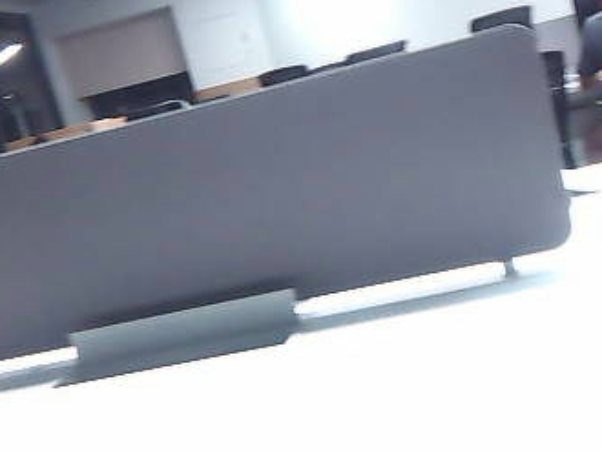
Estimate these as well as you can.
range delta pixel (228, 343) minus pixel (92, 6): -7.09 metres
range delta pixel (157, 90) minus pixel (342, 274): 7.10 metres
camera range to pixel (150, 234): 1.30 metres
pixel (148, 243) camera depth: 1.31 metres
